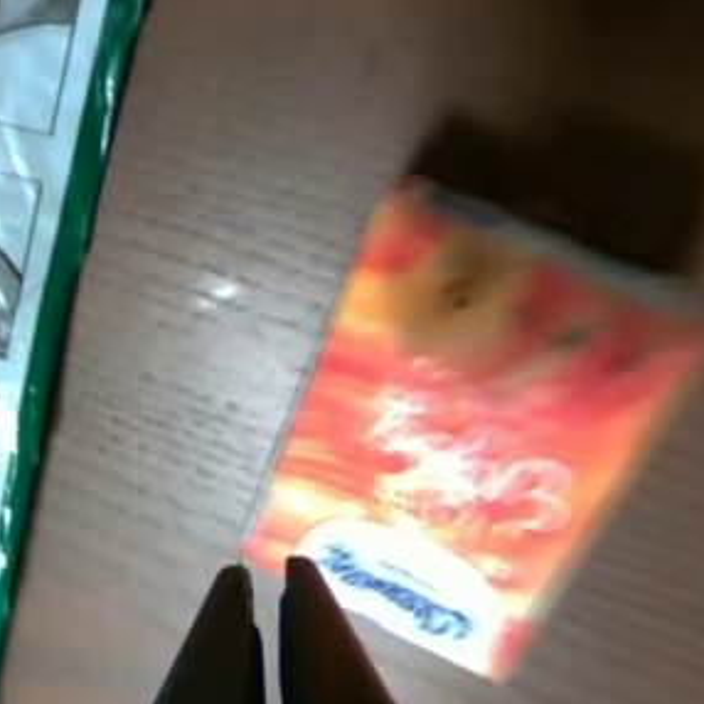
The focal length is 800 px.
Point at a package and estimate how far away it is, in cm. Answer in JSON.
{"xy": [510, 358], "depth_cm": 11.9}
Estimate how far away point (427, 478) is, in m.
0.128
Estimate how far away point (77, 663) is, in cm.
20.9
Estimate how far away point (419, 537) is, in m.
0.133
